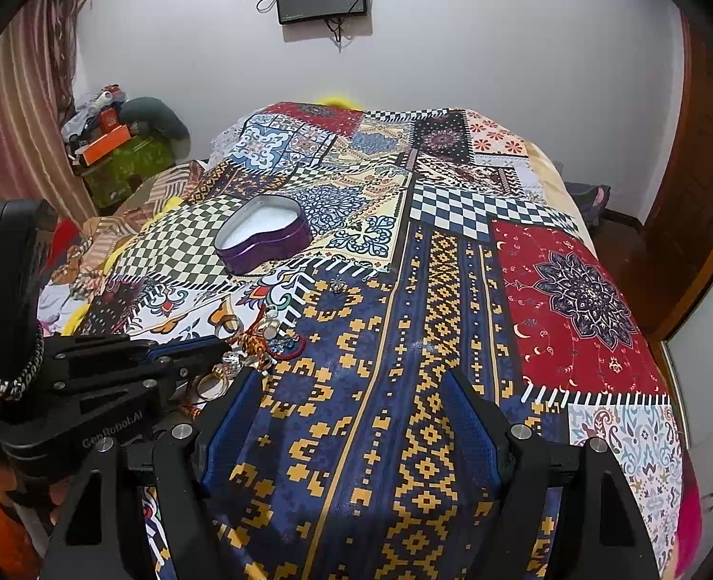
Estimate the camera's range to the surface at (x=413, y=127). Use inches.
26.5 in

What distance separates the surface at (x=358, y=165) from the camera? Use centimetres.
43.5 cm

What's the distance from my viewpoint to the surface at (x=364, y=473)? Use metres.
0.098 m

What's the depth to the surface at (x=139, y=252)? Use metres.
0.332 m

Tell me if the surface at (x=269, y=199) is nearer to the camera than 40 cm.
yes

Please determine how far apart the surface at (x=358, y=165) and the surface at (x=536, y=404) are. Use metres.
0.411 m

